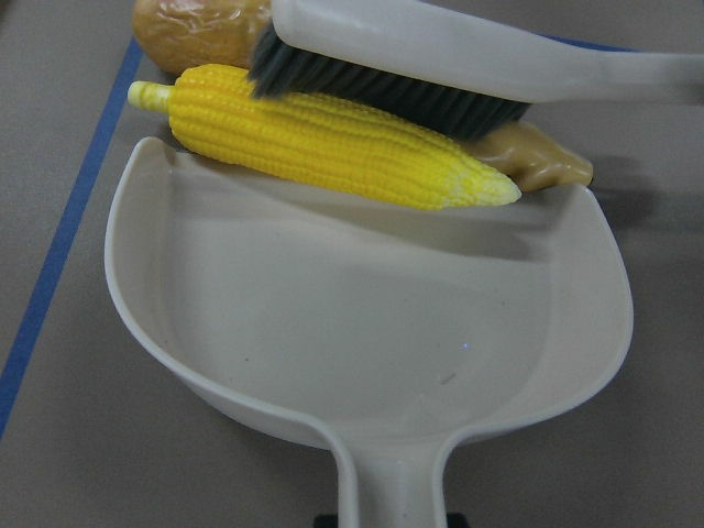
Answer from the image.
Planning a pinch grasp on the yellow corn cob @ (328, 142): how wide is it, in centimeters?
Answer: approx. 4.4 cm
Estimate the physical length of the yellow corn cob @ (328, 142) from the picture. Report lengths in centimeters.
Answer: approx. 20.4 cm
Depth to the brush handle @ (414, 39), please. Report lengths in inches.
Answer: approx. 8.3 in
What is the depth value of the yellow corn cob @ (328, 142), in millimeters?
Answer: approx. 248 mm
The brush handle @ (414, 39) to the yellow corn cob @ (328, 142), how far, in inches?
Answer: approx. 2.4 in
